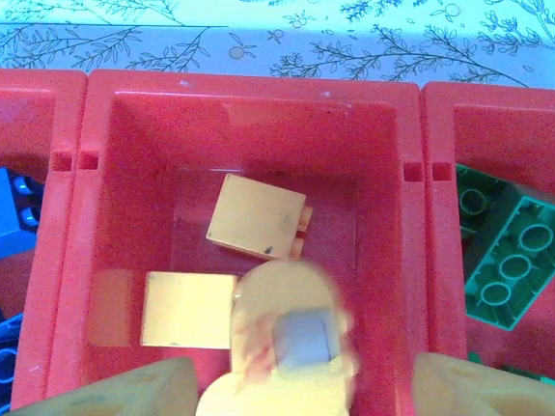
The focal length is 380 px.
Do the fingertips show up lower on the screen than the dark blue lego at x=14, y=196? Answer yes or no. yes
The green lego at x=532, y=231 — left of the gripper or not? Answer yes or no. no
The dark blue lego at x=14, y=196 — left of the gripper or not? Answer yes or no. yes
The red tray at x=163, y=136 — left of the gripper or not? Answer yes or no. yes
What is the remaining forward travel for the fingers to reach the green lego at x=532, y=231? 7.7 centimeters
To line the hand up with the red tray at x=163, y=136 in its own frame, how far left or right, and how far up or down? 5.9 centimeters left, 4.0 centimeters up
